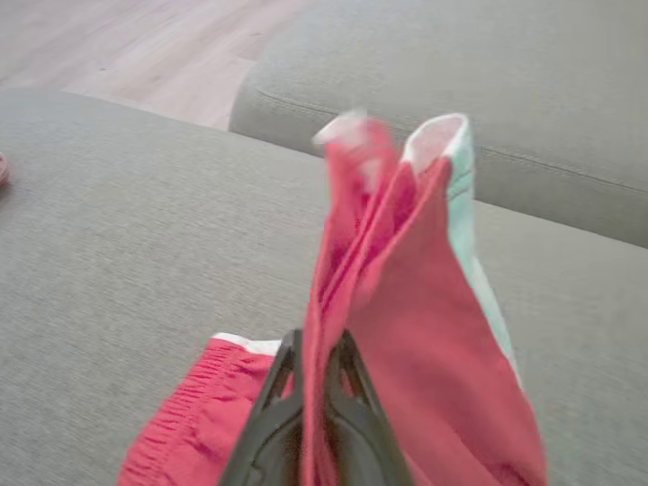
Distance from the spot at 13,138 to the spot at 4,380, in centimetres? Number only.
26
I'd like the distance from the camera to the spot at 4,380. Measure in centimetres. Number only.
24
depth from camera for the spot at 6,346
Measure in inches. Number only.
10
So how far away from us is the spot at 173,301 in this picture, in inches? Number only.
11
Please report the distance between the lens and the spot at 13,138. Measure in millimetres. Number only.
399
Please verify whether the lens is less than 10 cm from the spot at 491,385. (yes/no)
no
